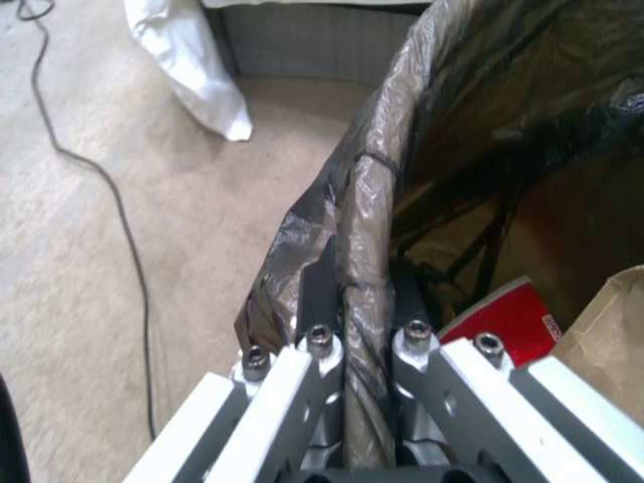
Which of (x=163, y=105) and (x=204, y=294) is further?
(x=163, y=105)

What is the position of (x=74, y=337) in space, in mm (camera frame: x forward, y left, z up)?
(570, 432, -124)

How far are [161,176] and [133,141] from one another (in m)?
0.145

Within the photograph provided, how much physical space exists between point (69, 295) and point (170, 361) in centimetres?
24.9

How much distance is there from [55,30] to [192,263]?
1028 millimetres

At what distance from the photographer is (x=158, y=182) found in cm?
73.3

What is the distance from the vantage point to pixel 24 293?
0.623 metres

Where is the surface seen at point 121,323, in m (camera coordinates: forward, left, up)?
(0.577, 0.353, -0.106)

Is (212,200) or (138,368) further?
(212,200)

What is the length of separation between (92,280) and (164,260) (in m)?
0.139

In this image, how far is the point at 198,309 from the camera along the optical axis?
1.889ft

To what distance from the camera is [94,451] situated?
1.580 ft

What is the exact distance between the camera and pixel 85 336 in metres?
0.570

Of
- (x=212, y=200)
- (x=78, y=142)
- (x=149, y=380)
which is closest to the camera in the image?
(x=149, y=380)

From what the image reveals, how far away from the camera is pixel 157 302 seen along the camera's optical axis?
0.589 metres

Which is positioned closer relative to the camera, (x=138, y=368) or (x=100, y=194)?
(x=138, y=368)

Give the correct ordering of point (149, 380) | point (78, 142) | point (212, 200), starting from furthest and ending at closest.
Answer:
point (78, 142) > point (212, 200) > point (149, 380)

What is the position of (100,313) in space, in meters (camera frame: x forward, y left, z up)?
(0.589, 0.399, -0.096)

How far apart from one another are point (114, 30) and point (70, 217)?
64.3 centimetres

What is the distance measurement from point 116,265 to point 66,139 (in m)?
0.396

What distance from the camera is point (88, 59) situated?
3.328ft

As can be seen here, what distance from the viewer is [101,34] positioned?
108.3cm

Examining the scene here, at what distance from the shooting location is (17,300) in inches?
24.26
